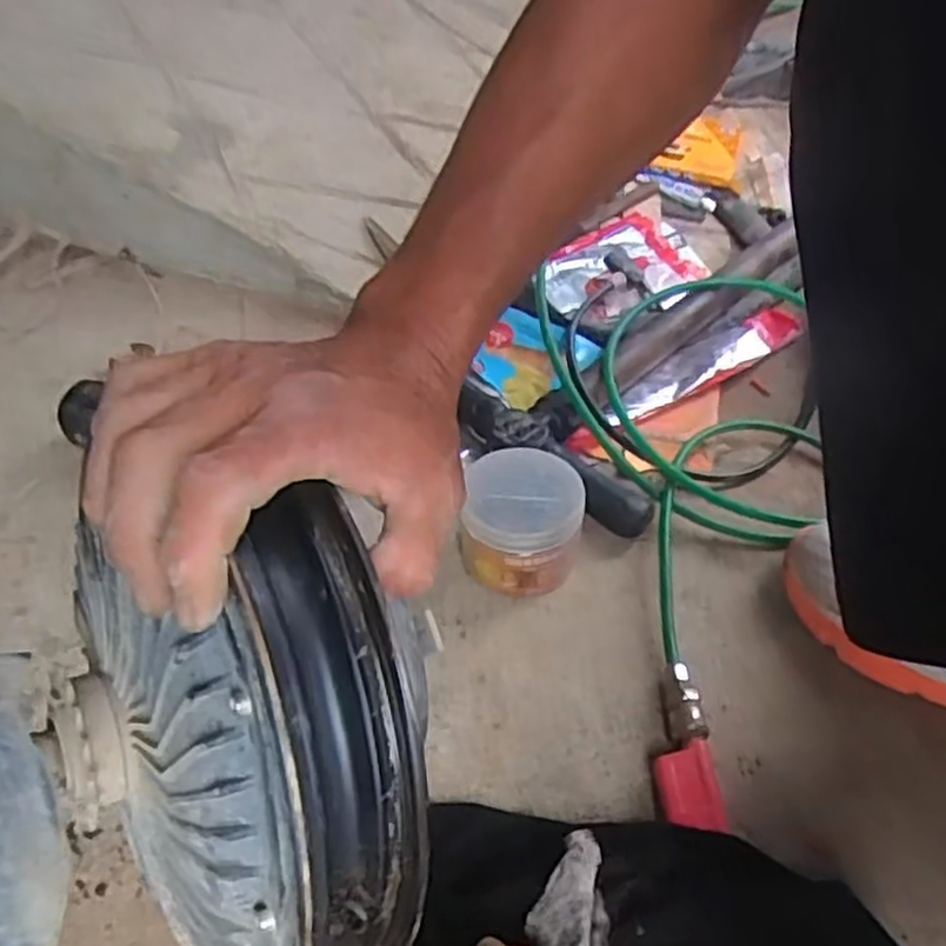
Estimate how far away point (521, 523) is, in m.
0.536
